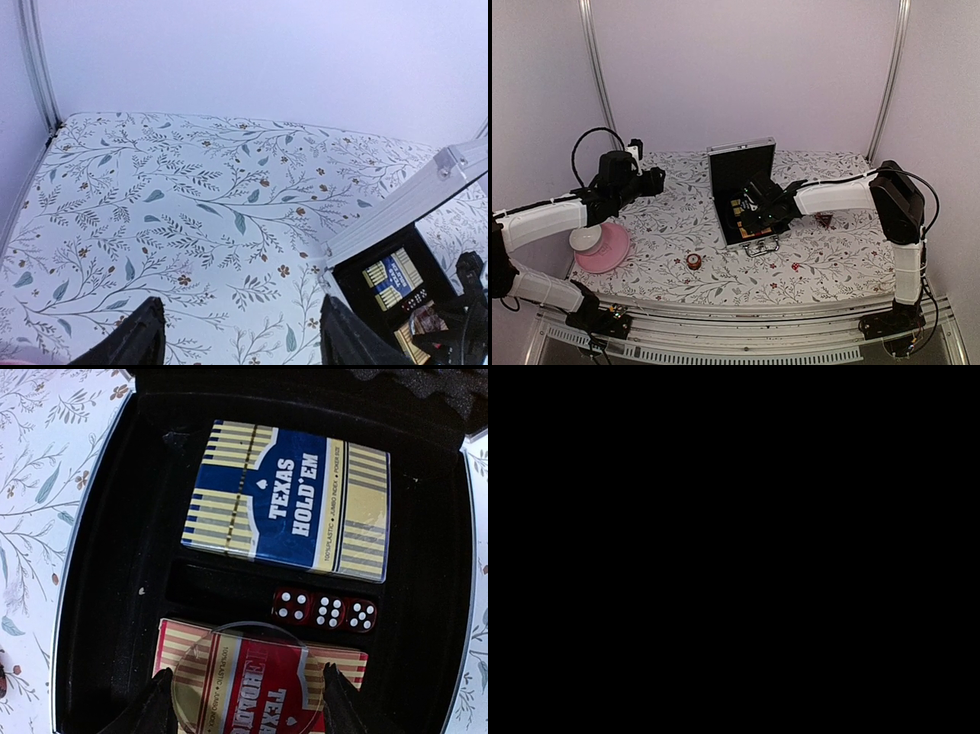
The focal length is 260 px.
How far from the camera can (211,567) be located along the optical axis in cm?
12.2

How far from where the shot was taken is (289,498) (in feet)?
0.356

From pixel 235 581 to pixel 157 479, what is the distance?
72mm

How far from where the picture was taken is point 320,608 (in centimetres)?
10.8

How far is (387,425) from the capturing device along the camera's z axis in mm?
108

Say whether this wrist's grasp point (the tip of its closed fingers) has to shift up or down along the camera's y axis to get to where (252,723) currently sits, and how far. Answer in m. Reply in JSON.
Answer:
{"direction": "down", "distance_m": 0.017}

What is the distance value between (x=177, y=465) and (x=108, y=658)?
0.115m

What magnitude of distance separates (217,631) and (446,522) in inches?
5.13

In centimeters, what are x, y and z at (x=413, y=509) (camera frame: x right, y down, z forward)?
(9.8, -2.3, 12.7)

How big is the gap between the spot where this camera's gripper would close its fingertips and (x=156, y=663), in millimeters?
40

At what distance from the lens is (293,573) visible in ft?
0.372

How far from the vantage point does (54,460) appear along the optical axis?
0.155 m

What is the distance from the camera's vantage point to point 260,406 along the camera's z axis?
0.112m

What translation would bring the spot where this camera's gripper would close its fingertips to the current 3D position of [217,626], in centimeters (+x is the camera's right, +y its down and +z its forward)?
(-1.3, -2.1, 1.1)

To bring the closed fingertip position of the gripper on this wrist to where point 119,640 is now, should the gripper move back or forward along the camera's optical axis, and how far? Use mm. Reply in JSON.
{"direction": "forward", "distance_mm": 32}

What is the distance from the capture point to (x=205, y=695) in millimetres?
90

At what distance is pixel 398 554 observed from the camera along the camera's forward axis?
4.84 inches

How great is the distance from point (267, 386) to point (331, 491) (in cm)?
6.0

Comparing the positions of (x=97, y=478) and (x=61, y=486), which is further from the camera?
(x=61, y=486)

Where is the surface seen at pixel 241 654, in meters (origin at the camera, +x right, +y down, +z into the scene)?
(-0.002, 0.039, 0.093)

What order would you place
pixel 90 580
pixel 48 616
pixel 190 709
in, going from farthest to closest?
pixel 48 616 > pixel 90 580 > pixel 190 709

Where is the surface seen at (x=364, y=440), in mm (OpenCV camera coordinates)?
(59, -55, 112)

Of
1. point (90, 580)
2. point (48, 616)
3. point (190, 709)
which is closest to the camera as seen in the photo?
point (190, 709)

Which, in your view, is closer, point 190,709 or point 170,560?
point 190,709

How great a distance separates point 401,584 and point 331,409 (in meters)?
0.096

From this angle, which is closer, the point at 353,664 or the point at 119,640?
the point at 353,664

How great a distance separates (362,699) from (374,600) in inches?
2.14
